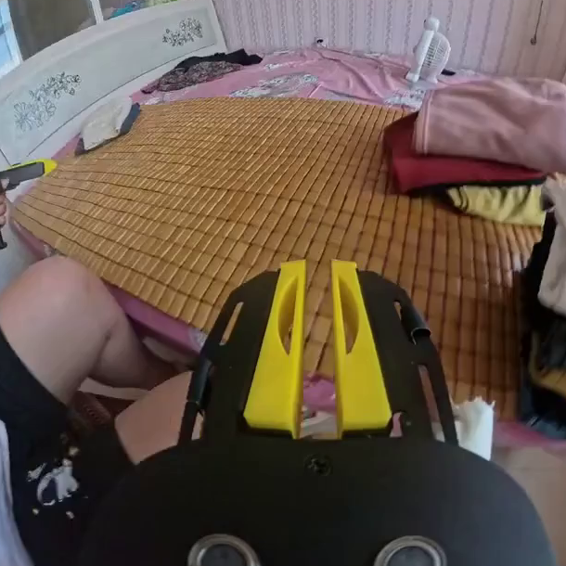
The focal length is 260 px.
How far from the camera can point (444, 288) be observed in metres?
0.319

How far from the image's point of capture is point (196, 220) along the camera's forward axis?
47.8 cm

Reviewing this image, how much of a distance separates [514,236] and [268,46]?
2059 millimetres

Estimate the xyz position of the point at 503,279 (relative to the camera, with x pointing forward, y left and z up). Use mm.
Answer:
(304, -330, -1)

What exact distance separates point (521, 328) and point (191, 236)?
0.550 metres

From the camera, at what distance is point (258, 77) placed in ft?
3.272

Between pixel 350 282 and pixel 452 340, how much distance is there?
0.885 feet

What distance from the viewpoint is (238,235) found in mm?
439

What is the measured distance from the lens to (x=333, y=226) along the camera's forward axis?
1.378ft

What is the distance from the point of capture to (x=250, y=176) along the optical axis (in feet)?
1.744

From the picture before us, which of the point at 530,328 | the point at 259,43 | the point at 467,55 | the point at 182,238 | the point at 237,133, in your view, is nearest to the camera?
the point at 530,328

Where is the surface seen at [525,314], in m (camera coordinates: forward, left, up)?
(0.267, -0.341, -0.053)

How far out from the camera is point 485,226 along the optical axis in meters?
0.359

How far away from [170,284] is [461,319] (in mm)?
434

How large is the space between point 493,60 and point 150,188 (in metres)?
2.014

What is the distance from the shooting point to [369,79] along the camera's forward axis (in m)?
0.838

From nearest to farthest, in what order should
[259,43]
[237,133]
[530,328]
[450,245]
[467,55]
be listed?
[530,328]
[450,245]
[237,133]
[467,55]
[259,43]

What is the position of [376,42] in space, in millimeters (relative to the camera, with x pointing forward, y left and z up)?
(1159, -548, 1553)

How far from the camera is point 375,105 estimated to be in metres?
0.681

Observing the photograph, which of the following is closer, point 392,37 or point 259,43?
point 392,37

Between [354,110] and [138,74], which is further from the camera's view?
[138,74]

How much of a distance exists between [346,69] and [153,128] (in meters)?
0.902

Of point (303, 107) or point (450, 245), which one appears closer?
point (450, 245)
